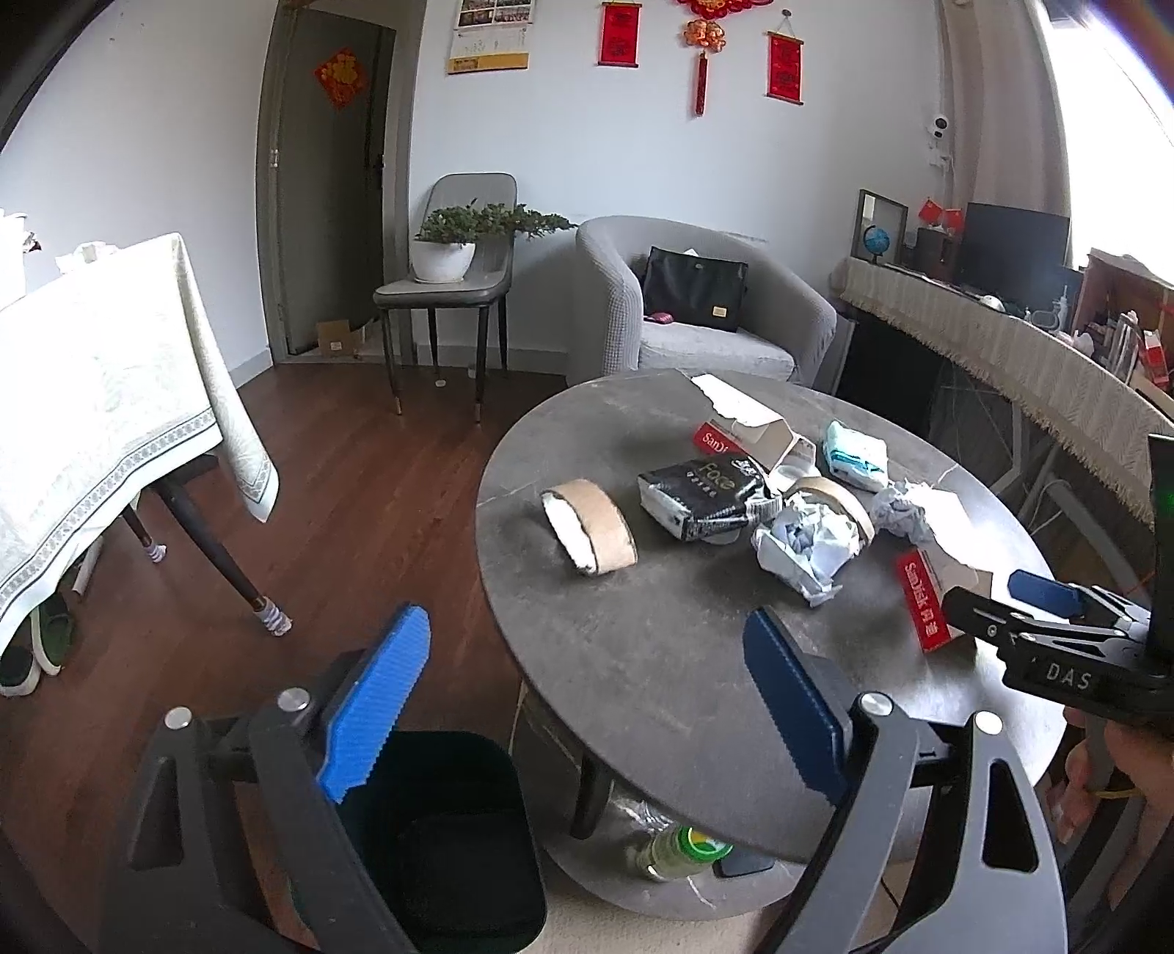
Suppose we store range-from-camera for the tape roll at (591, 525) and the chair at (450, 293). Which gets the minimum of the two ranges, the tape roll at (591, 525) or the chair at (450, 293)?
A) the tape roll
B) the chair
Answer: A
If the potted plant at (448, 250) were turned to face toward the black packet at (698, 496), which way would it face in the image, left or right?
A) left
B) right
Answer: B
